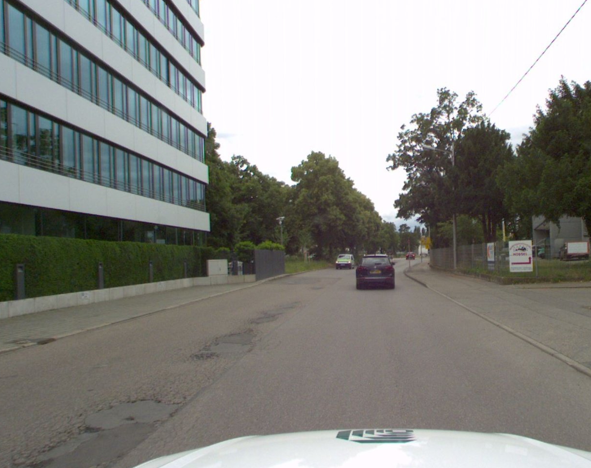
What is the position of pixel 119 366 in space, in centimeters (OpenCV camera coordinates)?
(-250, 192, 732)

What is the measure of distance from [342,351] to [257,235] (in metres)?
55.1

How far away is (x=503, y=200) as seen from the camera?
838 inches

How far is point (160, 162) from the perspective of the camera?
2916cm

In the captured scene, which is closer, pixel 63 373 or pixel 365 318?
pixel 63 373

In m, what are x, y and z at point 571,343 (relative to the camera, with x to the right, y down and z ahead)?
(4.43, 1.73, 6.89)

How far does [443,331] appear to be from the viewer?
8.90 meters

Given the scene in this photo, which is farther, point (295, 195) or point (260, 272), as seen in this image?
point (295, 195)

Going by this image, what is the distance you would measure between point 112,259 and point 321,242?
46057 millimetres

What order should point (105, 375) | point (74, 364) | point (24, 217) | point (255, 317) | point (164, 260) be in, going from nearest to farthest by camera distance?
point (105, 375) < point (74, 364) < point (255, 317) < point (164, 260) < point (24, 217)

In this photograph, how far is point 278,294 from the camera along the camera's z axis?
20831mm

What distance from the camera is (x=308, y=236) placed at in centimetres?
5801

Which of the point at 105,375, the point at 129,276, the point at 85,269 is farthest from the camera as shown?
the point at 129,276

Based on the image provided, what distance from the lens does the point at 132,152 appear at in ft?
85.5

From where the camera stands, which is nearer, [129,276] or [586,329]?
[586,329]

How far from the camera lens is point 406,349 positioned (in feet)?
24.1

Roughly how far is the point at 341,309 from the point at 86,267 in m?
9.56

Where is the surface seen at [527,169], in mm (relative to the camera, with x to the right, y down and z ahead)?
(10134, -2791, 19287)

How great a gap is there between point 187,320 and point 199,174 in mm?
23738

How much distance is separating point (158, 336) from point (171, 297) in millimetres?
10224

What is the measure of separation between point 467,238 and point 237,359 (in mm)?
29040

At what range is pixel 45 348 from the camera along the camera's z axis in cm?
944

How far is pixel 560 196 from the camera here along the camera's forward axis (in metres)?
17.8
